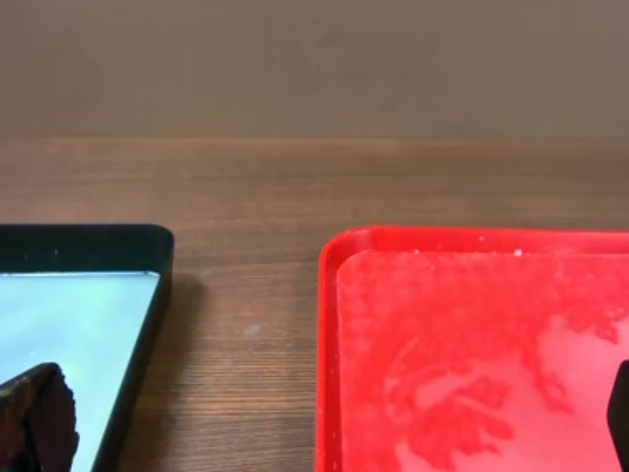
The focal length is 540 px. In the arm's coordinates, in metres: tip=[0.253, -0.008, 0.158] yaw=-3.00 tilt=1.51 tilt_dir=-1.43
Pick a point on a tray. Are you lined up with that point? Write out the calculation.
Tray: pixel (483, 323)
Going straight down, the gripper lands: below the picture
Offset right in the picture ≈ 0.102 m
Offset up in the picture ≈ 0.206 m
Picture right, in the arm's axes = (cos(yaw), sin(yaw)) = (cos(-3.00), sin(-3.00)) = (-0.990, -0.141)
Picture up, in the arm's axes = (-sin(yaw), cos(yaw)) = (0.141, -0.990)
Move = offset right * picture right + offset up * picture up = 0.102 * (-0.990, -0.141) + 0.206 * (0.141, -0.990) = (-0.072, -0.218) m
New position = tip + move = (0.253, -0.008) + (-0.072, -0.218) = (0.181, -0.226) m
Distance to move = sqrt((-0.072)^2 + (-0.218)^2) = 0.230 m
Lined up (within 0.02 m)? 0.230 >= 0.02, so no
